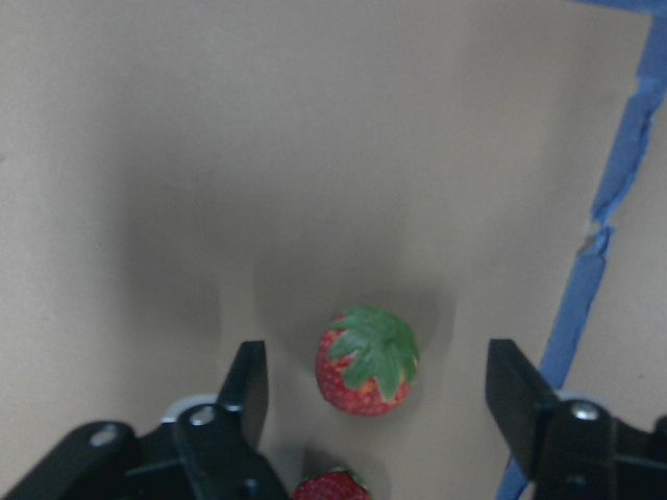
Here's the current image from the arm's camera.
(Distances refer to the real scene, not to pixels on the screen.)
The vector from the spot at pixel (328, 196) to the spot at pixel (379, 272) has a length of 1 in.
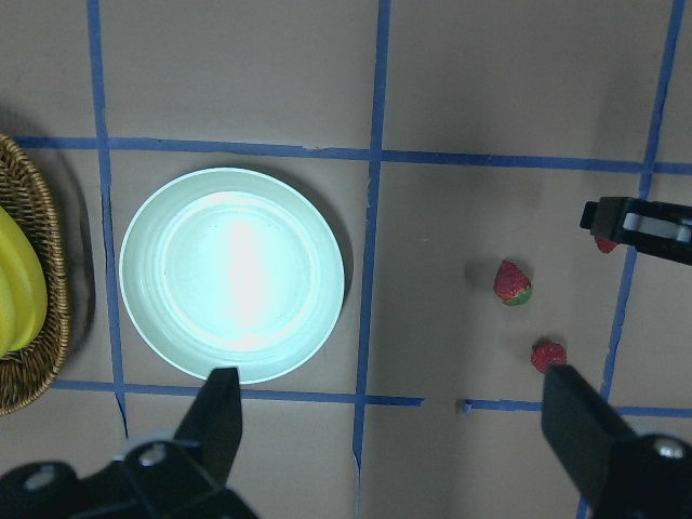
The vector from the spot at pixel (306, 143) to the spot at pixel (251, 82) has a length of 3 in.
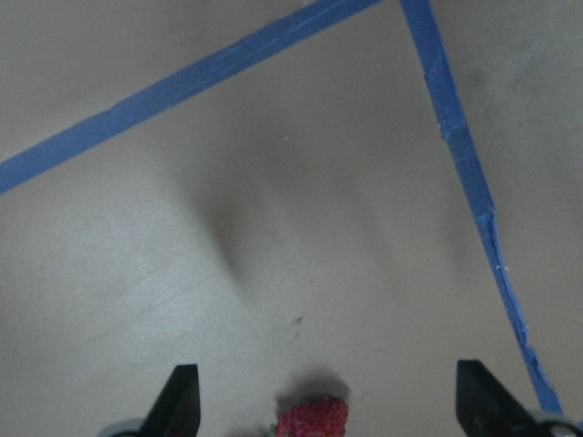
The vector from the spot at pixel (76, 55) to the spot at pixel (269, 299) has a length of 5 in.
